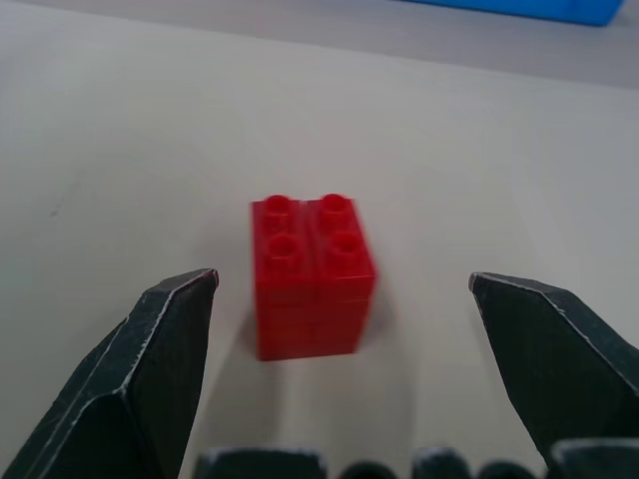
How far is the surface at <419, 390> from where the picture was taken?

around 112 mm

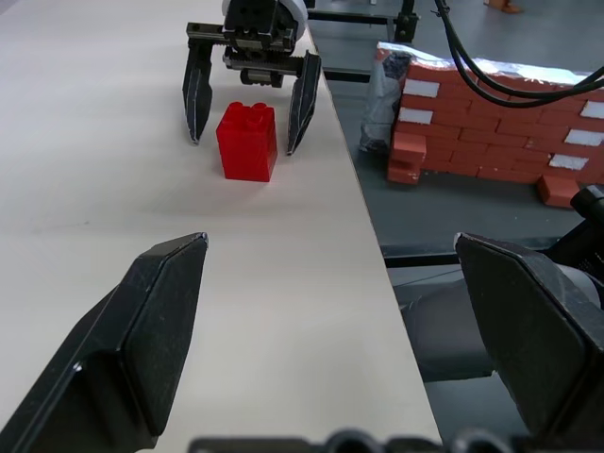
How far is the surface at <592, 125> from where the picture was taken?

around 1132 mm

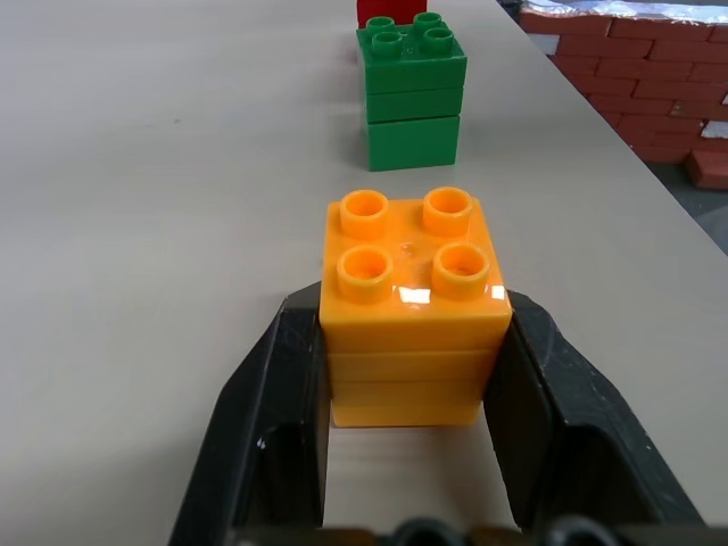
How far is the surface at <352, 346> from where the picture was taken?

around 77 mm

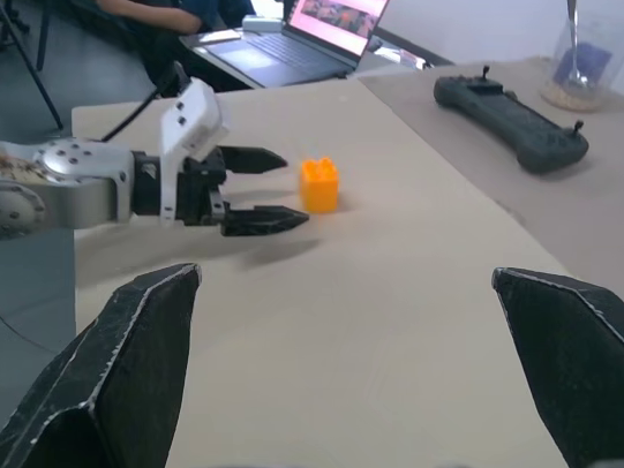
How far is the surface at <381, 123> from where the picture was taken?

around 583 mm

